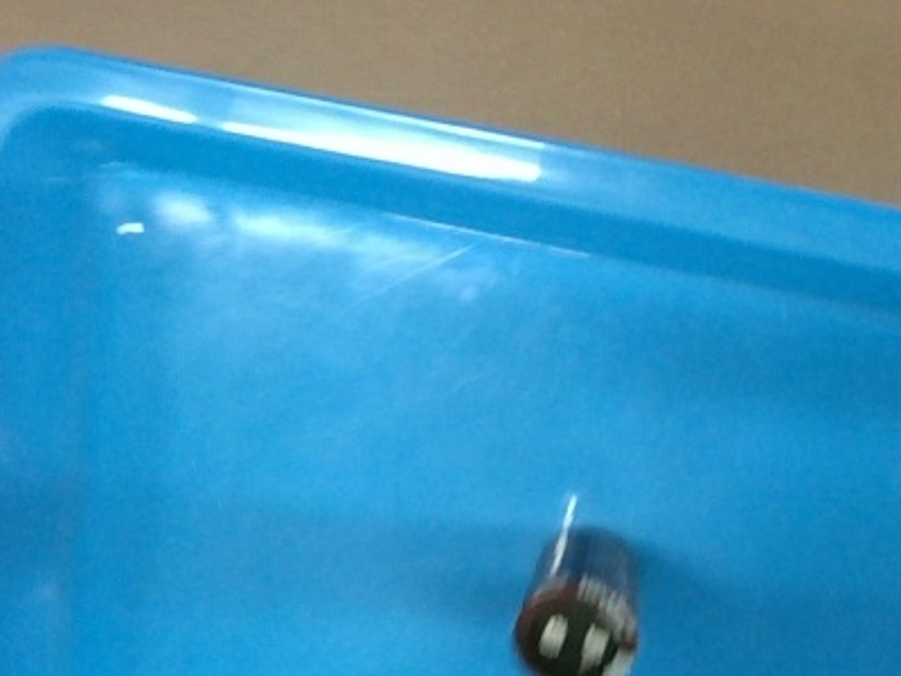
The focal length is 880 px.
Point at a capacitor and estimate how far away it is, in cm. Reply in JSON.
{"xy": [580, 611], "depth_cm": 19.8}
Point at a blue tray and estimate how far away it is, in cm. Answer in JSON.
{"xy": [50, 481], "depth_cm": 25.4}
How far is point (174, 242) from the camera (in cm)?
24.0
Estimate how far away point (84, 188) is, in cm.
23.5
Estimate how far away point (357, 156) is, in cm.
19.9
